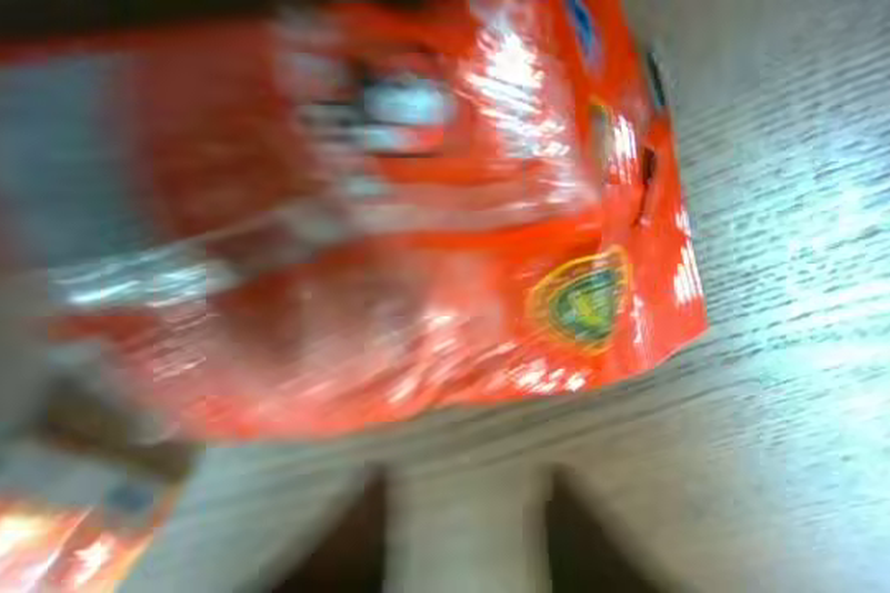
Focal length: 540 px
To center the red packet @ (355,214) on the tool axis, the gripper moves two centimetres left and five centimetres up.
